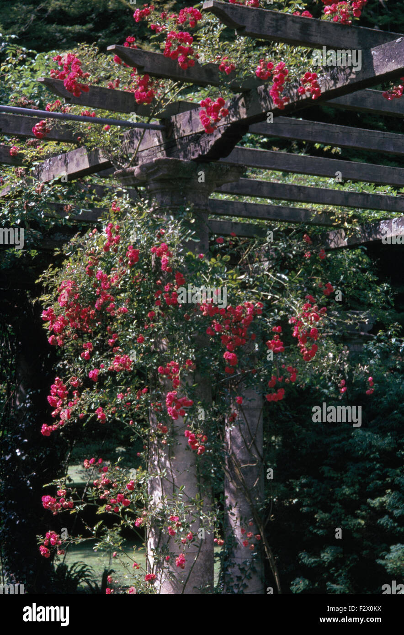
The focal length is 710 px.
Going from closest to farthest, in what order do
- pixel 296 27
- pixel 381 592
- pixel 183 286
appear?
pixel 296 27, pixel 183 286, pixel 381 592

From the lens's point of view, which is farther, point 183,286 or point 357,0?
point 183,286

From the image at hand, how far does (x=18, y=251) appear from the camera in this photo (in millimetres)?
6254

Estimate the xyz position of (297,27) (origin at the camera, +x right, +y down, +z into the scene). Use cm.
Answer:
(48, -145, 357)

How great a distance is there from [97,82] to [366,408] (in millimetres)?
4616

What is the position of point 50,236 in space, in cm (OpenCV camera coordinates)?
(-150, -80, 706)

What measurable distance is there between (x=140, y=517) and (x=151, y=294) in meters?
1.48

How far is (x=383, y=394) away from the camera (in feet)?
25.7

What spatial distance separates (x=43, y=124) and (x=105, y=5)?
9717mm

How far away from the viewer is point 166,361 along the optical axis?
466 cm

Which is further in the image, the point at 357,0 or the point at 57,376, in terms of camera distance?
the point at 57,376

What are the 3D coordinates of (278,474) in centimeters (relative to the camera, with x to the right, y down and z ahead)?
(84, 174, 786)

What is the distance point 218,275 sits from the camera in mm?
4629

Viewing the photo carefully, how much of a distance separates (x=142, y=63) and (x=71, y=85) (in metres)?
0.54

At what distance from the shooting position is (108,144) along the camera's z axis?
17.6 ft

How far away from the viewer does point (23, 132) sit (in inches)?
222

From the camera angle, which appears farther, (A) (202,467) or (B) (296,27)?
(A) (202,467)

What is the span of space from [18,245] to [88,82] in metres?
2.02

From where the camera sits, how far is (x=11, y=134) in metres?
5.74

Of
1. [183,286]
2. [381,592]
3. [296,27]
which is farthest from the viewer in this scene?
[381,592]

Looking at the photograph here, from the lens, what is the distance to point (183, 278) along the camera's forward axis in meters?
4.48

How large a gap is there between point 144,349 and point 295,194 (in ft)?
9.03

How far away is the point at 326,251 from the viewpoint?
7895 millimetres
